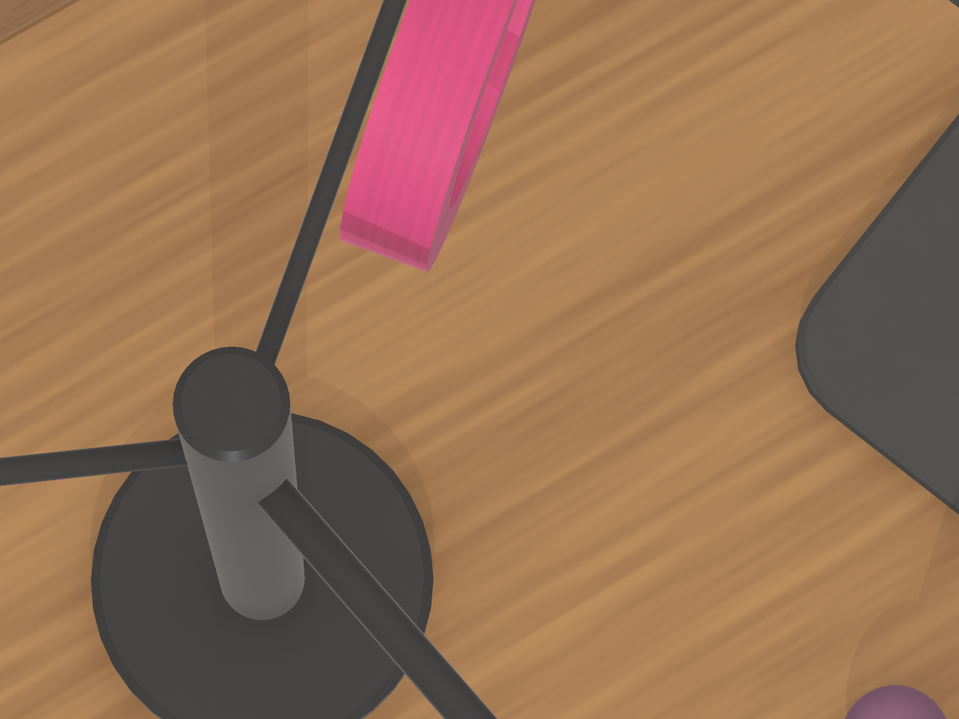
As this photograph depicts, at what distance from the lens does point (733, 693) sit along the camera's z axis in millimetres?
1060

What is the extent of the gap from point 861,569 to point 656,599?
0.065 metres

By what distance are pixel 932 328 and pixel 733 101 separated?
0.318 feet

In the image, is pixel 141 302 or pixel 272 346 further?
pixel 141 302

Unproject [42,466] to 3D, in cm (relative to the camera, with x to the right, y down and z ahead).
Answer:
(-10.0, 2.4, 78.8)

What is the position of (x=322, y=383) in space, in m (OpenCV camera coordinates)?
(-0.049, 0.008, 1.073)

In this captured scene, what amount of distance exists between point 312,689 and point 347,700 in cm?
1.1

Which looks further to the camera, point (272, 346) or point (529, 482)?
point (529, 482)

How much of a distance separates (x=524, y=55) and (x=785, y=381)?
0.133 metres

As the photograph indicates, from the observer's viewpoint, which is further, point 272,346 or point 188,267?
point 188,267

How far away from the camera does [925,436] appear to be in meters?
1.067

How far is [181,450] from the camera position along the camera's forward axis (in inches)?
31.58

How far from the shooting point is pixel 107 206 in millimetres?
1081

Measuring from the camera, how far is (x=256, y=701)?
103.9cm

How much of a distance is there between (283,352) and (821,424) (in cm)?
17.0

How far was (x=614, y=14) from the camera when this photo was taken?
110.0cm

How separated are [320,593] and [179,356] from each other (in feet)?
0.293

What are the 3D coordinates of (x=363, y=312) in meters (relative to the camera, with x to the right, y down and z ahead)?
(-0.036, -0.015, 1.078)

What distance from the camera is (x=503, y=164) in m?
1.089

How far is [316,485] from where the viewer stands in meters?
1.053

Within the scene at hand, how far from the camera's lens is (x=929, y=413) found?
3.506ft
